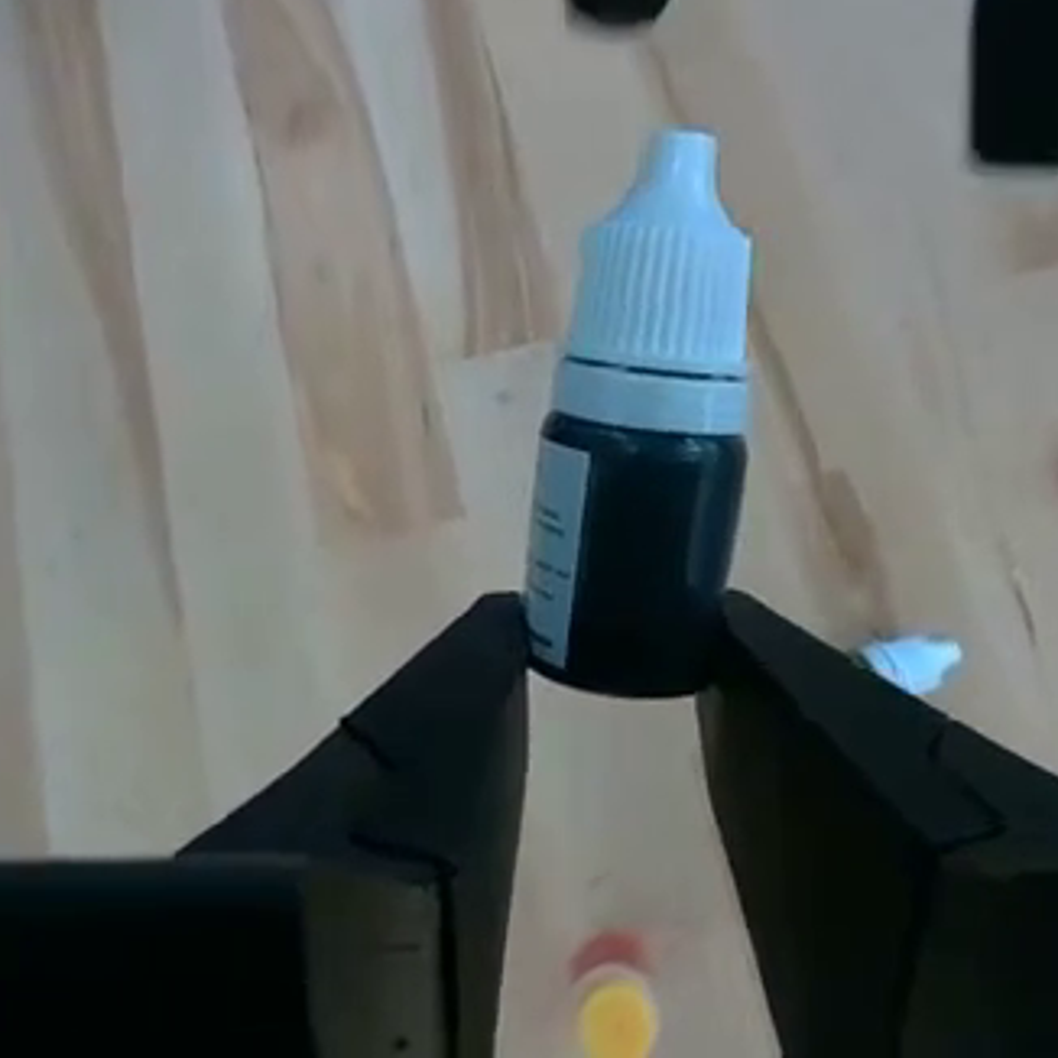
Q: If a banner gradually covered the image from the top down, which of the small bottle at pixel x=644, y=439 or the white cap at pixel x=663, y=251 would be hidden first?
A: the white cap
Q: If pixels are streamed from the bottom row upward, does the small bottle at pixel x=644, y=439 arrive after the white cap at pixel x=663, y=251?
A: no
